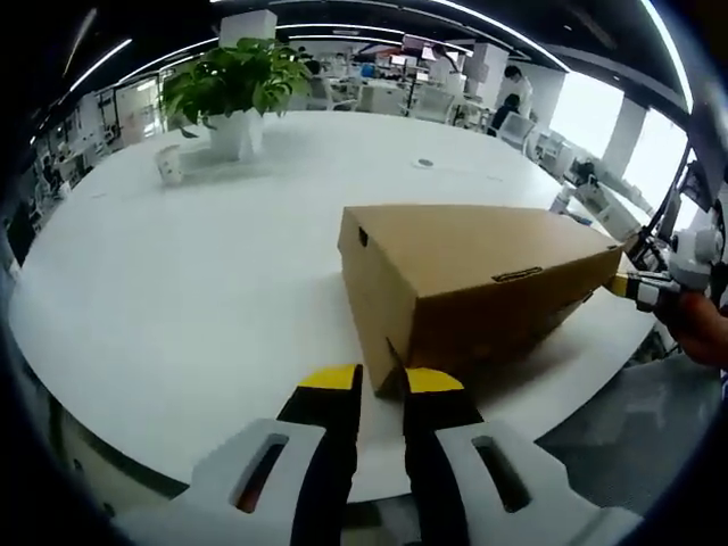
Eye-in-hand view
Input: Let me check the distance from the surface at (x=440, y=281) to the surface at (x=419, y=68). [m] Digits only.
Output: 3.798
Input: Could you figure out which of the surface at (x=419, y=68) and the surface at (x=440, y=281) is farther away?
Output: surface at (x=419, y=68)
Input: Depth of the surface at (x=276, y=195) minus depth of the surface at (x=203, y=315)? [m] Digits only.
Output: 0.170
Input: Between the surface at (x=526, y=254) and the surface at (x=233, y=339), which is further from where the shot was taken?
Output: surface at (x=233, y=339)
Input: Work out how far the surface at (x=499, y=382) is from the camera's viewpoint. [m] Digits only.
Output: 0.203
